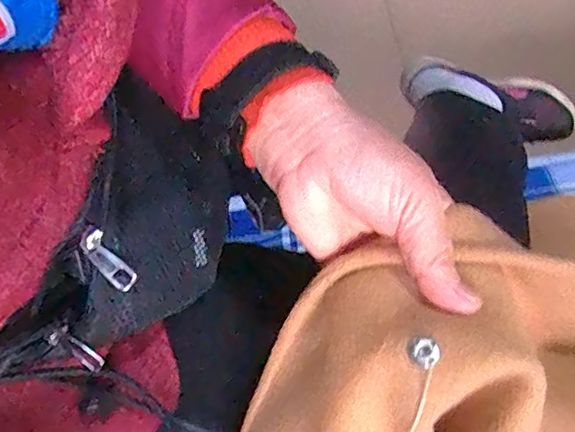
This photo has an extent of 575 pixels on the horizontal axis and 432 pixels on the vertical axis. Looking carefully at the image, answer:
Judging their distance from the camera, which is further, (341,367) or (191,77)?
(191,77)

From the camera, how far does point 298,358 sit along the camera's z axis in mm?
266

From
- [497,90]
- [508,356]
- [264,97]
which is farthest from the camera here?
[497,90]

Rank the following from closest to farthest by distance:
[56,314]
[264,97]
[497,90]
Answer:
[264,97]
[56,314]
[497,90]

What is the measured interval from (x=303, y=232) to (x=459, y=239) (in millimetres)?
76

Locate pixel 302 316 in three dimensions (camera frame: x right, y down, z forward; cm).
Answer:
(0.8, 5.2, 26.6)

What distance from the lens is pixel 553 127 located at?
637mm

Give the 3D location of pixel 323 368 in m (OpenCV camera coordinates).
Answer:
(0.017, 0.073, 0.242)

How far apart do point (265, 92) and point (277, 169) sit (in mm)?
37

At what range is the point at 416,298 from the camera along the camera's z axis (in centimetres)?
23.5

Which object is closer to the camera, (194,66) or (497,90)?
(194,66)

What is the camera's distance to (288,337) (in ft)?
0.893

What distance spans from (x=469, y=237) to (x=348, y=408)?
9.8cm

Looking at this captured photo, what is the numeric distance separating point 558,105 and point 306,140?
0.519 metres

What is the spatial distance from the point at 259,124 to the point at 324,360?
0.393 ft

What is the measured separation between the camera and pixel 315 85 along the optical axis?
0.249 meters

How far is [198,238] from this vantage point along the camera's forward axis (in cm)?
35.9

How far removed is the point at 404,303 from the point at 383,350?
0.027m

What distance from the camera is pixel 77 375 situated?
336 millimetres

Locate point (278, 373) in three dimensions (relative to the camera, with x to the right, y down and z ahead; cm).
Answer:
(-0.5, 8.6, 27.7)

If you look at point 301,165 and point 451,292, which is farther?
point 301,165

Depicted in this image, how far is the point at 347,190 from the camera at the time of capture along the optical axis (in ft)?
0.778

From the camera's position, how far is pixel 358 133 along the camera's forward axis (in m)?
0.237
